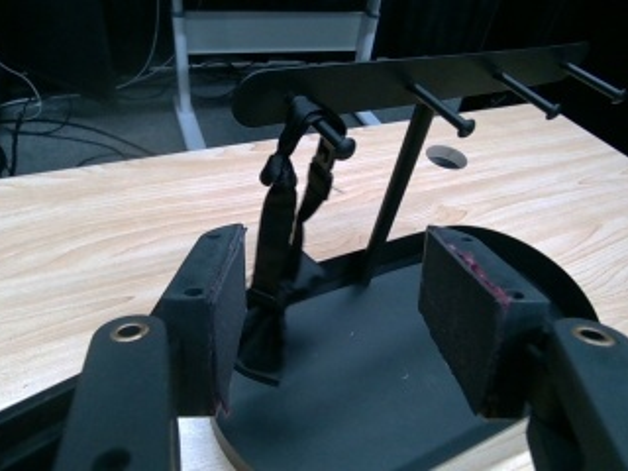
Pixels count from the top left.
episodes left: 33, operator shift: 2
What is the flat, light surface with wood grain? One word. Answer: Table
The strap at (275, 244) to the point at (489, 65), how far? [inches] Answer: roughly 5.8 inches
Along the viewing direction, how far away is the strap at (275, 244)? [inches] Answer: Somewhere near 8.0 inches.
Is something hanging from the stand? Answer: Yes, a black fabric strap.
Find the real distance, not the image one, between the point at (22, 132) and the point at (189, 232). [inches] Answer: Roughly 57.3 inches.
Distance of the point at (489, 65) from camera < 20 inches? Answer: yes
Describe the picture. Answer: A gripper's two dark jaws face a black stand with a row of pegs and a round base, with a black fabric strap hanging from one peg, on a light wood-grain table.
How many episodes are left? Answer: There are 33 episodes left.
